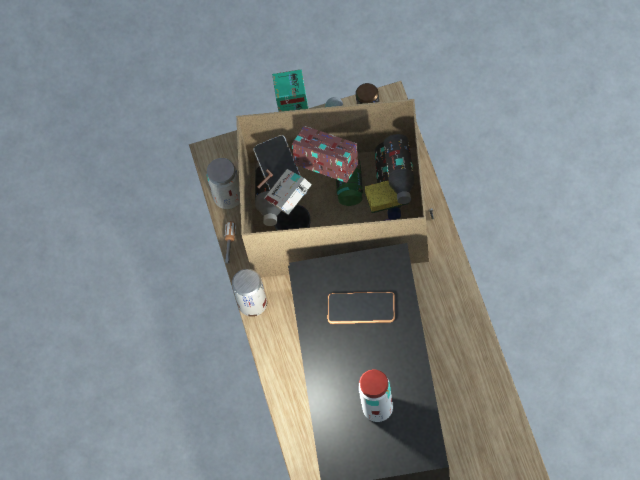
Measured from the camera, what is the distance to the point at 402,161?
3970 mm

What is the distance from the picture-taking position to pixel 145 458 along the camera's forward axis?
4910 mm

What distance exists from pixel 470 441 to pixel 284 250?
584 mm

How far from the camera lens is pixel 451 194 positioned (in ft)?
17.003

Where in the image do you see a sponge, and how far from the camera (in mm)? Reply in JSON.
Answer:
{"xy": [381, 197], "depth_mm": 3992}

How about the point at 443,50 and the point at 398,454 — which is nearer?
the point at 398,454

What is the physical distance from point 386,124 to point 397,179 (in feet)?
0.610

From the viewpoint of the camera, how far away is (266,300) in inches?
158.61

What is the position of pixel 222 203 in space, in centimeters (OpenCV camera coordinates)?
(-22.5, -8.4, 413.1)

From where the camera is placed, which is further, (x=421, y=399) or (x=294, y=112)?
(x=294, y=112)

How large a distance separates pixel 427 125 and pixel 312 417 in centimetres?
173.5

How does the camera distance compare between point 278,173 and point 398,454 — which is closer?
point 398,454

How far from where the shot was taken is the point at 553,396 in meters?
4.888

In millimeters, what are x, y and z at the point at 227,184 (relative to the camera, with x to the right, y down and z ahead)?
(-209, -126, 4057)

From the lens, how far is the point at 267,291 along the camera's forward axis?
4.061 meters

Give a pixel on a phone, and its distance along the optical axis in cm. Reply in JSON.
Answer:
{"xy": [361, 307], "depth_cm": 383.0}

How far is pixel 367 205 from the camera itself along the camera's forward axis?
4131mm

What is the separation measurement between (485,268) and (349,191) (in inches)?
42.57

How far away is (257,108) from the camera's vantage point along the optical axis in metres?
5.363
